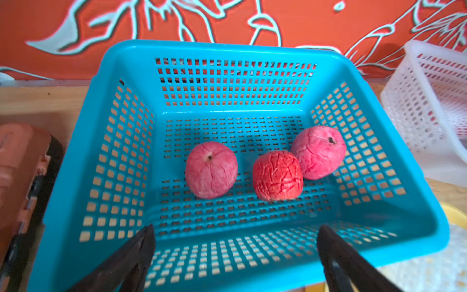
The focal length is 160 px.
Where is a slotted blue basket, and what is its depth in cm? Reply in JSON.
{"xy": [228, 49], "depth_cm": 23.1}
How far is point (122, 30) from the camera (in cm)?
26.3
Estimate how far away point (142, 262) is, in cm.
8.5
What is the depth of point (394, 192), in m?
0.197
